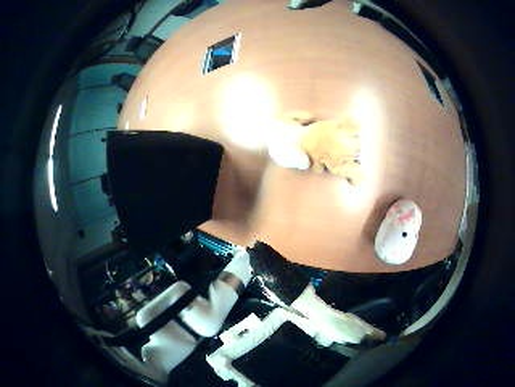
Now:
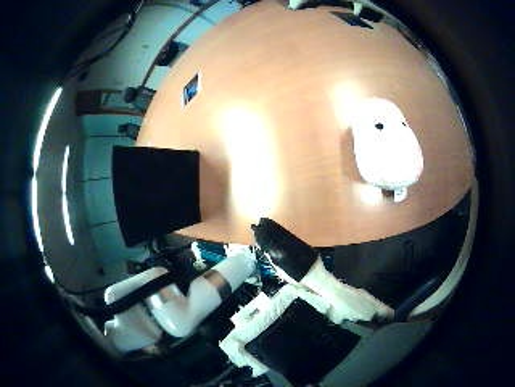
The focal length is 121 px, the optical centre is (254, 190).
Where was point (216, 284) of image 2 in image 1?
[232, 285]
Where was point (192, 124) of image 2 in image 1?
[215, 102]
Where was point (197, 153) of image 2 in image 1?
[221, 149]
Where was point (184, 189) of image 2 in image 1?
[200, 189]
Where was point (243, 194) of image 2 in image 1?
[271, 214]
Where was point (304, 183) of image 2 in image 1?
[331, 226]
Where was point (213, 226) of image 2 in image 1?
[224, 226]
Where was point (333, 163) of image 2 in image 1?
[358, 221]
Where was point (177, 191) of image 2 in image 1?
[193, 192]
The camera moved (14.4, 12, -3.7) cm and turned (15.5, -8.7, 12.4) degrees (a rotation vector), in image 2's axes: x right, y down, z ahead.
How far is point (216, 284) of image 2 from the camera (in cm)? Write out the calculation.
Match in image 1: (232, 285)
Lens distortion: too large to triangulate
Depth by eye ≈ 25.3 cm
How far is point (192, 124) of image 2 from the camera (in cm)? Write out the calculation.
Match in image 1: (215, 102)
Lens distortion: too large to triangulate
Depth by eye ≈ 42.8 cm
